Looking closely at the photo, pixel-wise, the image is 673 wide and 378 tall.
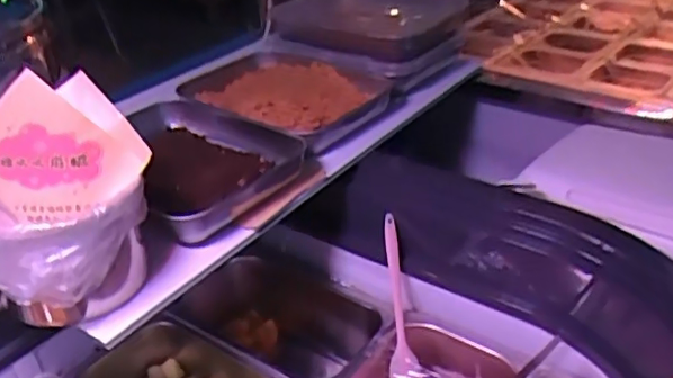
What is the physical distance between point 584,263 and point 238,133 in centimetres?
40.1

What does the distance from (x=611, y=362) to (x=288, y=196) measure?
37.9 centimetres

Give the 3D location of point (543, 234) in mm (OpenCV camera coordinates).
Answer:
(216, 48, 707)

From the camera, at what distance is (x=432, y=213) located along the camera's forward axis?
75.1 cm

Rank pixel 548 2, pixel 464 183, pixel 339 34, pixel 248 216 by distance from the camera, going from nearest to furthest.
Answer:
pixel 248 216, pixel 464 183, pixel 339 34, pixel 548 2

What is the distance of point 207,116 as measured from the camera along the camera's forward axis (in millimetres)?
774

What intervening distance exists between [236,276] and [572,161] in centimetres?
45.1

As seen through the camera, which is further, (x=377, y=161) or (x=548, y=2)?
(x=548, y=2)

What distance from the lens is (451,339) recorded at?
76.0 centimetres

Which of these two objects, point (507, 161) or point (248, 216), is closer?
point (248, 216)

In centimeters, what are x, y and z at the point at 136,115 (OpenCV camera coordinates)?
(-24.2, -8.9, 80.5)

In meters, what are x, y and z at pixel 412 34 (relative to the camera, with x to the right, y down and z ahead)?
(0.101, -0.206, 0.897)

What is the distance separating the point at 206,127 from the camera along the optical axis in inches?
30.60

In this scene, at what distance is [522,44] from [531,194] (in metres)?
1.117

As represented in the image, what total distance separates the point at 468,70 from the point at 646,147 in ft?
1.062

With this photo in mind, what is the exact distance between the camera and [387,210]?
756mm

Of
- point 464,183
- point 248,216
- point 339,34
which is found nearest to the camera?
point 248,216

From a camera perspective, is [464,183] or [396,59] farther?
[396,59]

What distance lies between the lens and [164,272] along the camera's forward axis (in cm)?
61.8

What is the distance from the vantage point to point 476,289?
0.790m

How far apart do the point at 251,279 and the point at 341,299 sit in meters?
0.126

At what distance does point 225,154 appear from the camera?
0.766 m

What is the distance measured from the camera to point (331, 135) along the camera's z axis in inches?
31.91
